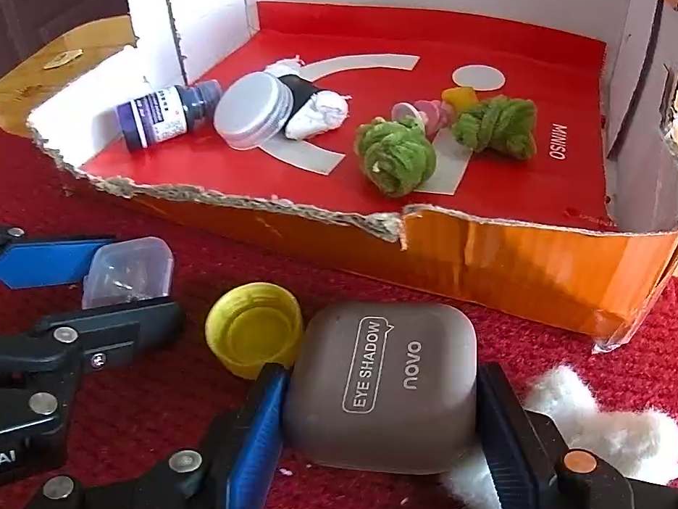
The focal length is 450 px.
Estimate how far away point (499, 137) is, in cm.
18.8
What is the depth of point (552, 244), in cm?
10.0
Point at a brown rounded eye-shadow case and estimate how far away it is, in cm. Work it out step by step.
Position in the image: (387, 386)
Edge pixels: (289, 380), (475, 392)
Apparent span = sqrt((475 - 289)^2 + (392 - 380)^2) = 186 px
Actual span: about 4.7 cm
Distance from the camera = focal length * actual span / apparent span = 450 * 4.7 / 186 = 11.4 cm
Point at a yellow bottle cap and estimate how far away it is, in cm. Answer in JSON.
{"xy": [256, 328], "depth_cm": 14.1}
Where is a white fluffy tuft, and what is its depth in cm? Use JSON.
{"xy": [593, 436], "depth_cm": 10.1}
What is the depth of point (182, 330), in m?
0.143
